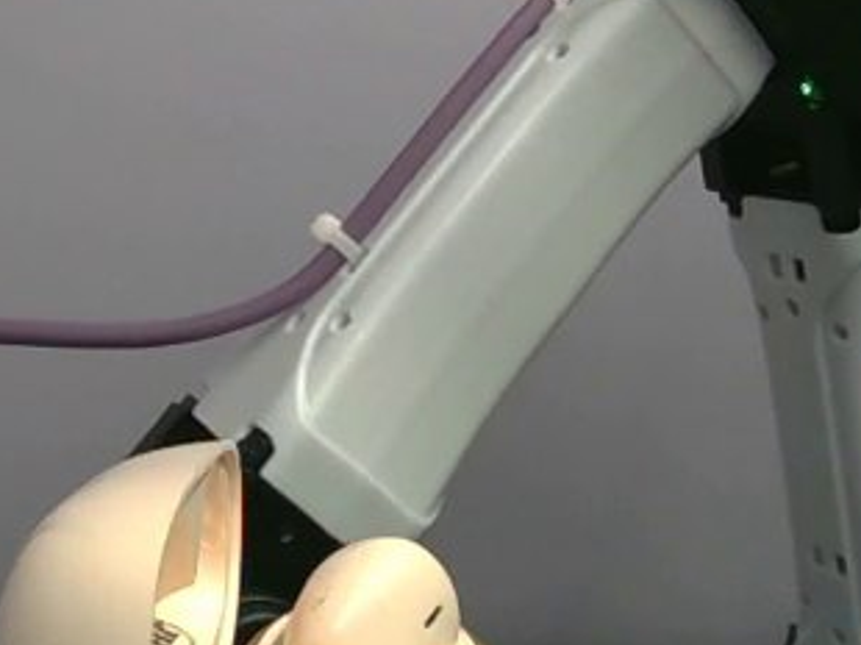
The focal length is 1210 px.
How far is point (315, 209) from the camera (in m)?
0.816
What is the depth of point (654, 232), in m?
0.755
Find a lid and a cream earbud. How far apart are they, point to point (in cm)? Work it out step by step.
Lid: at (123, 588), depth ≈ 25.7 cm
Cream earbud: at (376, 621), depth ≈ 26.6 cm
Difference across the image ≈ 5.5 cm
Depth difference = 26.6 - 25.7 = 0.9 cm
Straight-line distance = sqrt(difference across the image^2 + depth difference^2) = sqrt(5.5^2 + 0.9^2) = 5.6 cm
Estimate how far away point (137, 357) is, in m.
0.869
